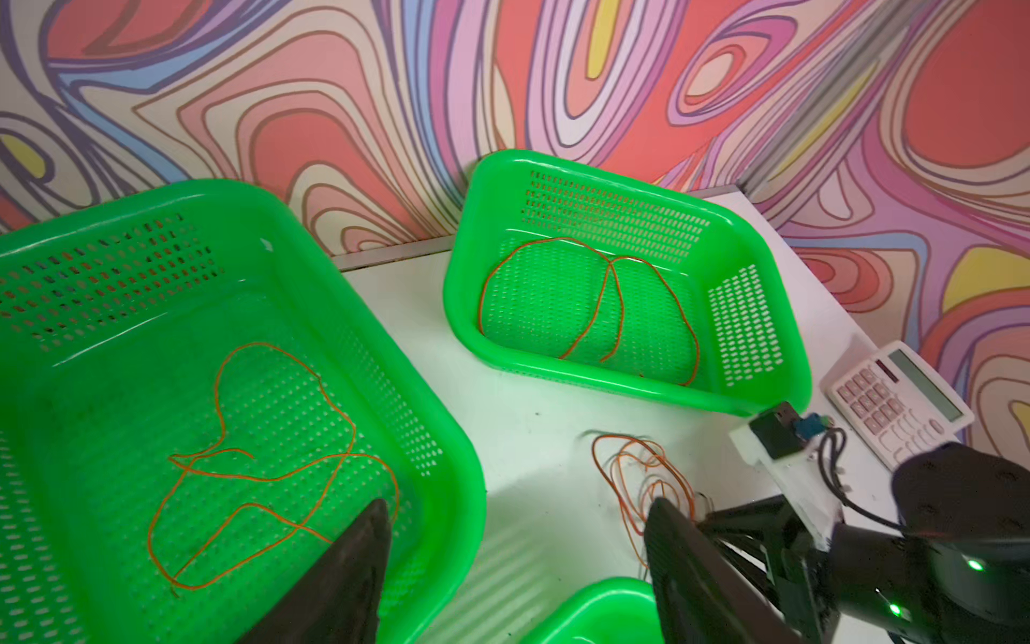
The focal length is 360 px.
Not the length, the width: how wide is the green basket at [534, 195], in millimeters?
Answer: 372mm
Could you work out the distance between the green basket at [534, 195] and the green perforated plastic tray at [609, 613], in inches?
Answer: 15.7in
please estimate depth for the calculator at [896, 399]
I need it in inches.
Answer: 18.8in
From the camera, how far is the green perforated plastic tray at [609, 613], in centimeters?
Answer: 23.4cm
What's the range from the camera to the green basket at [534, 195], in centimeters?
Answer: 46.0cm
